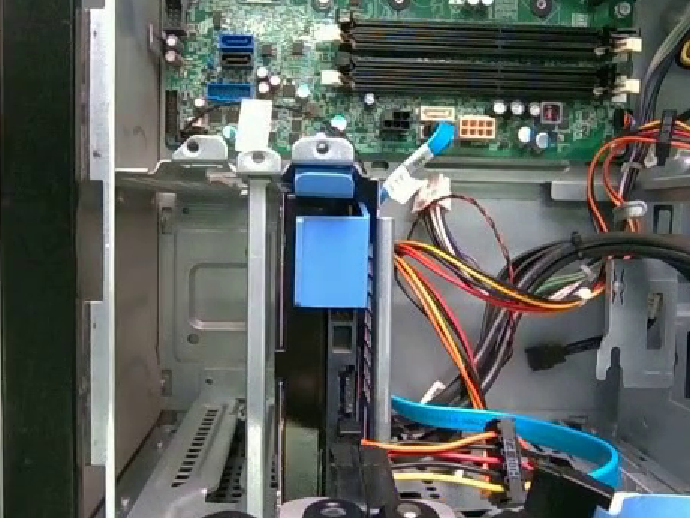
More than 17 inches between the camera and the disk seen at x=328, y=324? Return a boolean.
false
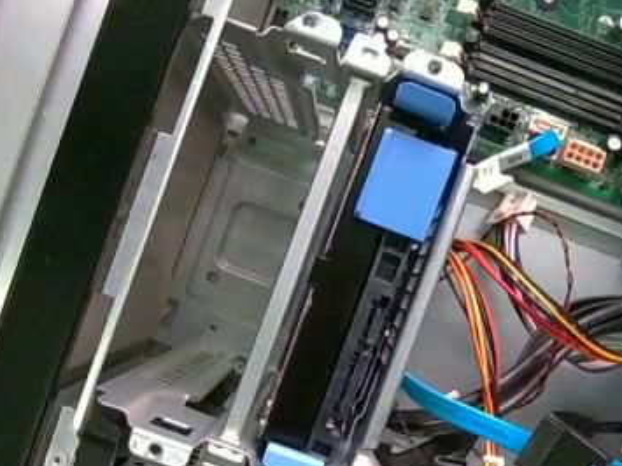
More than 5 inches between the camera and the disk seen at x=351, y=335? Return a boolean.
true
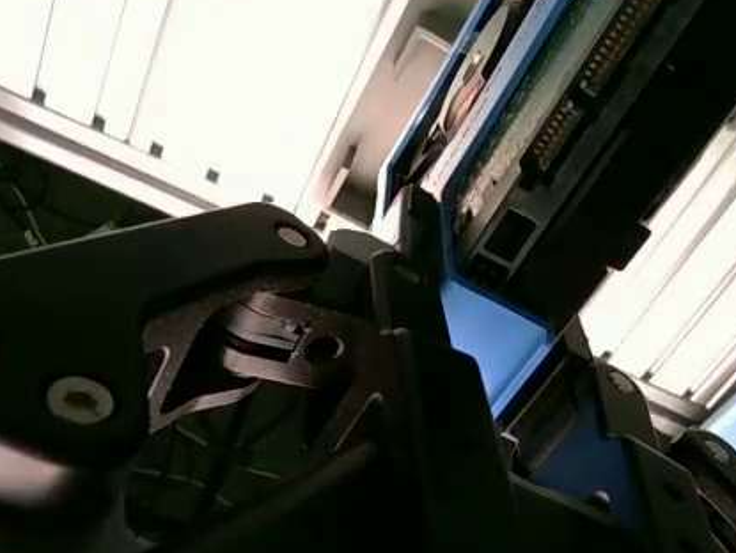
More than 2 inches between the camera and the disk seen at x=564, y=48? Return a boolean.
true
